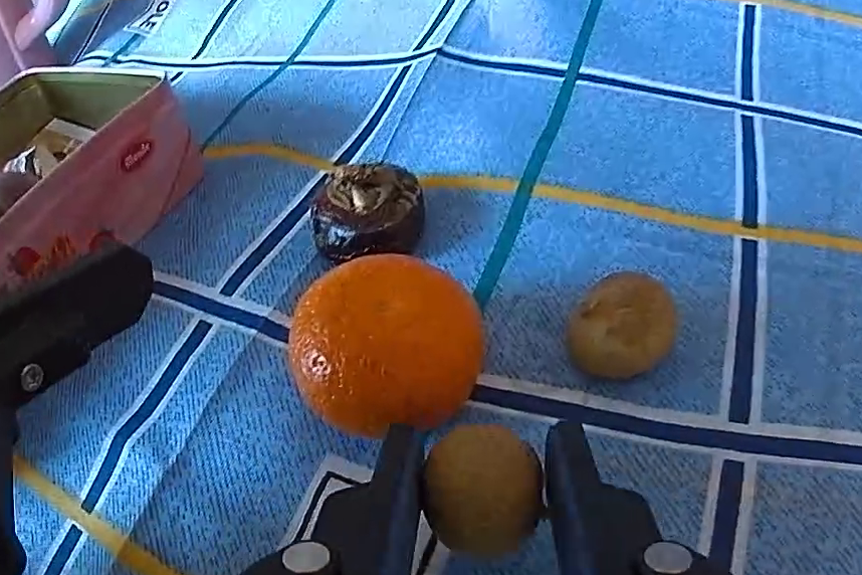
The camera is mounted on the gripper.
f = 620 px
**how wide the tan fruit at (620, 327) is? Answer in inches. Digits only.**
1.1

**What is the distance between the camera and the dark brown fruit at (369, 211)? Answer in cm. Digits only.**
18.8

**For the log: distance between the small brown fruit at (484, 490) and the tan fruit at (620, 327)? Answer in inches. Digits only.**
2.3

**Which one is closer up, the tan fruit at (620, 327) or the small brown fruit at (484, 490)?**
small brown fruit

